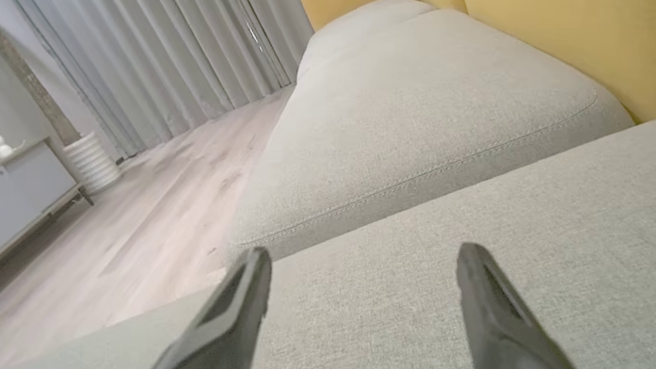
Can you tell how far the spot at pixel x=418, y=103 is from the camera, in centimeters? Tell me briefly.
The distance between the lens and the spot at pixel x=418, y=103 is 67.4cm.
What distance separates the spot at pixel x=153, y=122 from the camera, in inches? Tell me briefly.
The spot at pixel x=153, y=122 has a depth from the camera of 155.0in.
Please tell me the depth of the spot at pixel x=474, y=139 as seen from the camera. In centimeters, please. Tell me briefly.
The camera is separated from the spot at pixel x=474, y=139 by 54.7cm.
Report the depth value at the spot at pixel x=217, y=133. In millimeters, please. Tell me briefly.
Looking through the camera, the spot at pixel x=217, y=133 is about 3249mm away.
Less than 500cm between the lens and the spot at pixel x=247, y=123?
Yes
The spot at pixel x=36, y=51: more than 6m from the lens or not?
No
